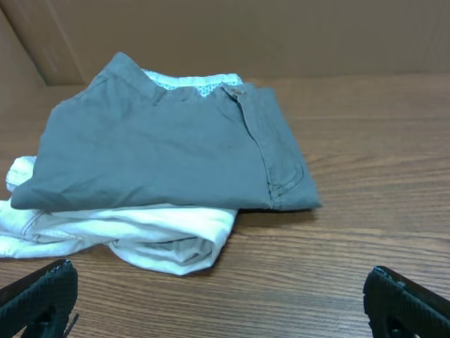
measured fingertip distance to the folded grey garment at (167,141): 25.2 cm.
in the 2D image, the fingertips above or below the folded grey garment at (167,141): Below.
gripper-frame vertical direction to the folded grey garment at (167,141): Down.
